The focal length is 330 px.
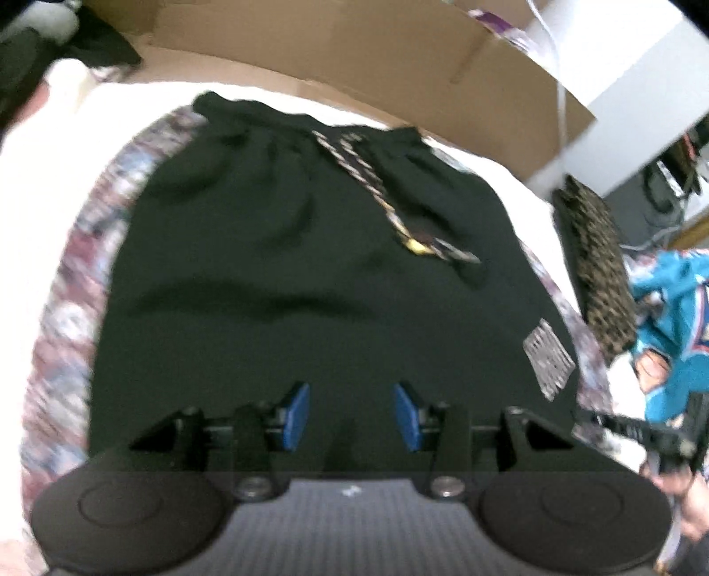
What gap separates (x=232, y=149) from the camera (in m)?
0.247

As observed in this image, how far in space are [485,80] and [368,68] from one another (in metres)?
0.174

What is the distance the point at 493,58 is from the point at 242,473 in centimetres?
52.9

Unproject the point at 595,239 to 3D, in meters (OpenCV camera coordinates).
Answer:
(0.374, -0.115, 0.395)

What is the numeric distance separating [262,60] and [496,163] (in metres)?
0.399

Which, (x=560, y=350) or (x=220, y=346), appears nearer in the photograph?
(x=220, y=346)

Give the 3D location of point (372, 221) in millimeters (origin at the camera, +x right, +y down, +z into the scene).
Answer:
(18, -77, 266)

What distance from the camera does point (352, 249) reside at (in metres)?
0.253

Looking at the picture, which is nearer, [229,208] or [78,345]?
[78,345]

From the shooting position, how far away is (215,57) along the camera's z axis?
1.186 feet

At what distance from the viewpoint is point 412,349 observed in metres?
0.255

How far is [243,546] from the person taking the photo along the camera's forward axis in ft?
0.138

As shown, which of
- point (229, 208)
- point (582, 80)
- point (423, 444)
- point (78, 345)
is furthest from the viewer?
point (582, 80)

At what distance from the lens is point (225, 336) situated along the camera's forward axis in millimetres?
203

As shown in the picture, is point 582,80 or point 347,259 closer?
point 347,259

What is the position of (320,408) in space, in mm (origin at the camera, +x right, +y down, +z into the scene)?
(-21, 62, 210)

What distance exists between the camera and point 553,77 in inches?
12.83

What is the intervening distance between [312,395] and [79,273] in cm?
18.8

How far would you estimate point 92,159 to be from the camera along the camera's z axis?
0.200 meters

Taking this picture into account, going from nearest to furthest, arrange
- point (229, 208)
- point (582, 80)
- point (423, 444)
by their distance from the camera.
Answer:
point (423, 444)
point (229, 208)
point (582, 80)

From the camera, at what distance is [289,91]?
0.384 m

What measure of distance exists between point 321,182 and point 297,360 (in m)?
0.157

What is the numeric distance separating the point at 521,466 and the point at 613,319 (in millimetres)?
474
